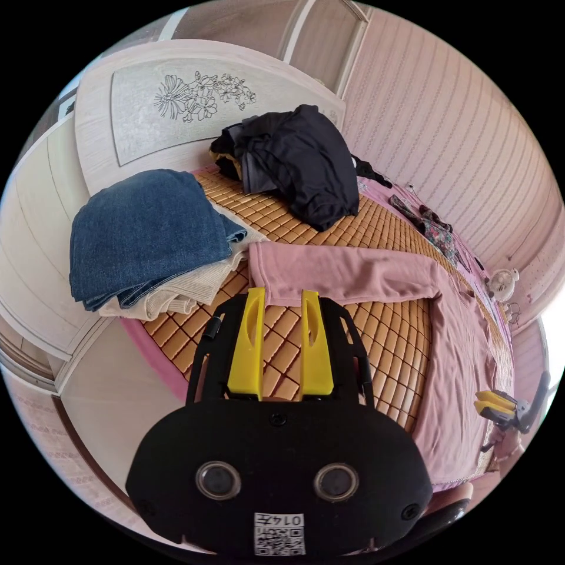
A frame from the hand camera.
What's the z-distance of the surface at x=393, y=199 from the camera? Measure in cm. I'd estimate 77.6 cm.
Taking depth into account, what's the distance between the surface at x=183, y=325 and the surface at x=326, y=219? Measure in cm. Looks like 41.8 cm.
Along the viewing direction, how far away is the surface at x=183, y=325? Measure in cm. Looks like 23.5 cm.
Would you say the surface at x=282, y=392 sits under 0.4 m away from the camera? yes
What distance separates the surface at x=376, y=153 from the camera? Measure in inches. It's about 49.4 in away.
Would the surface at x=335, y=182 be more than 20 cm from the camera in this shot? yes
